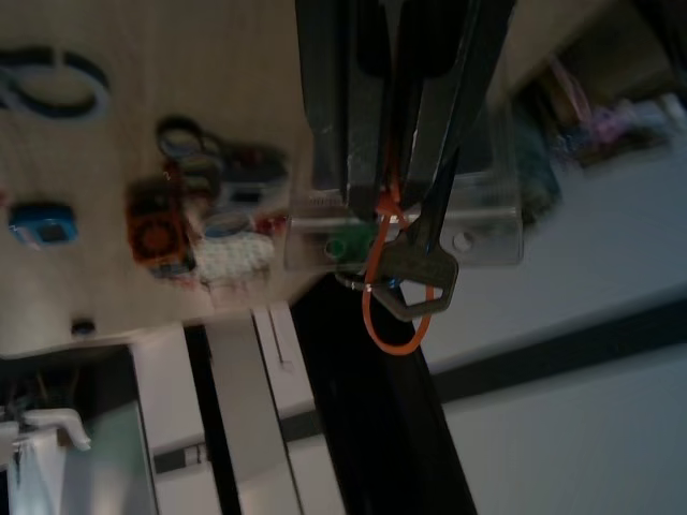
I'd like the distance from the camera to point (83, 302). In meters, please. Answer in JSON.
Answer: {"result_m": 0.778}
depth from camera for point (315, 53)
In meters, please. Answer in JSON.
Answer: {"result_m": 0.065}
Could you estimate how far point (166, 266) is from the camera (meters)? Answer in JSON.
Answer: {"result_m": 0.501}
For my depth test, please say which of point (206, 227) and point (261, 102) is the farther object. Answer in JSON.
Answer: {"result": "point (206, 227)"}
